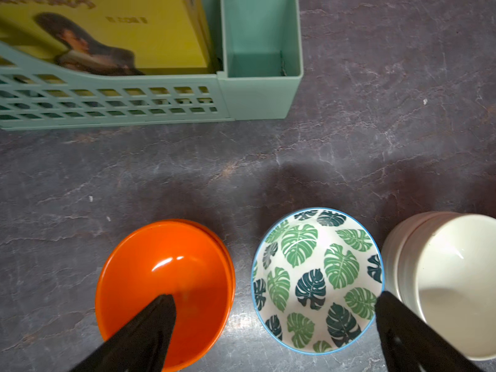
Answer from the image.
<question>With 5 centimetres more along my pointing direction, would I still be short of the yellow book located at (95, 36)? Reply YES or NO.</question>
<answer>YES</answer>
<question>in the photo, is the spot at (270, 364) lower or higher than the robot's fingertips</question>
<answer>lower</answer>
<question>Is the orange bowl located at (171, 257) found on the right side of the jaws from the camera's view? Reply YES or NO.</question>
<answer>NO</answer>
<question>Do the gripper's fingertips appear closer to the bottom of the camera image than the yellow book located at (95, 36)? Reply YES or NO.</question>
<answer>YES</answer>
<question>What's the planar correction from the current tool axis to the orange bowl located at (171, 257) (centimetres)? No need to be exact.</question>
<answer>left by 10 centimetres, down by 7 centimetres</answer>
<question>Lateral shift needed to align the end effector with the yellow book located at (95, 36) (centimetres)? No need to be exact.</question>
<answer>left by 12 centimetres</answer>
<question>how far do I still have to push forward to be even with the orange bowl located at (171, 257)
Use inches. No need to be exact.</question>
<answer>4 inches</answer>
